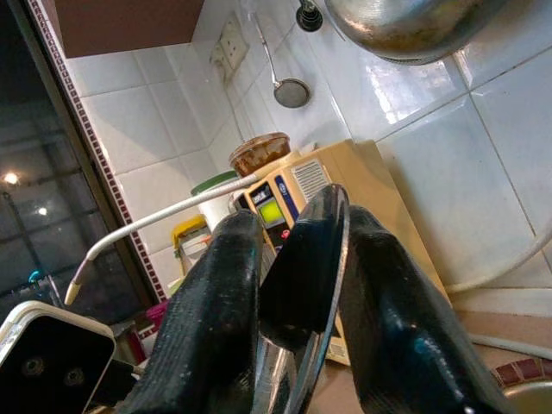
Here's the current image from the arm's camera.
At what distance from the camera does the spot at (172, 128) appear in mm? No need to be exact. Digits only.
1004
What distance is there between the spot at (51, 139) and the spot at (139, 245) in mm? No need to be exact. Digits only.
401
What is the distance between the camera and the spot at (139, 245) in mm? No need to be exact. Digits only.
912
